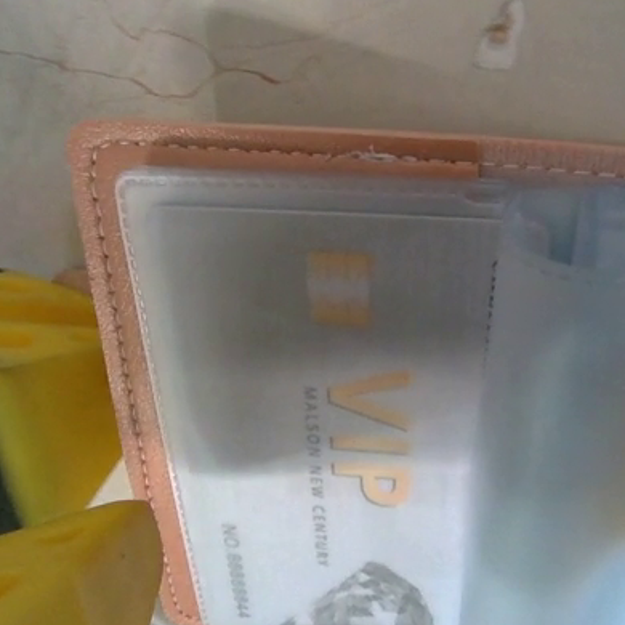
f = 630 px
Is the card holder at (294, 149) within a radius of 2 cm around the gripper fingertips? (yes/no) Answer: No.
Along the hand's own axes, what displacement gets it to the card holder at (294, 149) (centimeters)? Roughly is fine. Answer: 1 cm to the left, 5 cm up, 1 cm forward.
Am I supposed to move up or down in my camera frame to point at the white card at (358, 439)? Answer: Up.
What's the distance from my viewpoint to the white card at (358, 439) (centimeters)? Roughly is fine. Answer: Approx. 9 cm.
